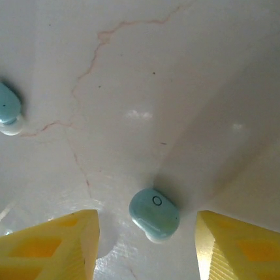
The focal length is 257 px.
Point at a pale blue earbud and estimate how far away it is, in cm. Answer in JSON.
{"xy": [155, 214], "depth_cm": 9.7}
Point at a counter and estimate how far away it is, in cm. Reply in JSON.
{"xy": [210, 71], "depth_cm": 7.1}
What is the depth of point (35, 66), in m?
0.103
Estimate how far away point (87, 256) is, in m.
0.079
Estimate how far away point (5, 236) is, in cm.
7.0
